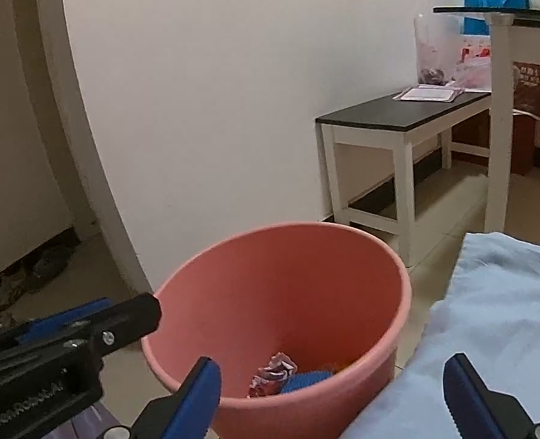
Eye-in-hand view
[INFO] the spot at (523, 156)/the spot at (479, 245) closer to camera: the spot at (479, 245)
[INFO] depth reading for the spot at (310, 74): 41.5 in
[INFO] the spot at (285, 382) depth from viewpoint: 15.7 in
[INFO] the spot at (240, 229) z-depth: 40.1 in
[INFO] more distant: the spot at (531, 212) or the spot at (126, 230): the spot at (531, 212)
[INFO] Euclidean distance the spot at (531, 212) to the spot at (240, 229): 44.2 in
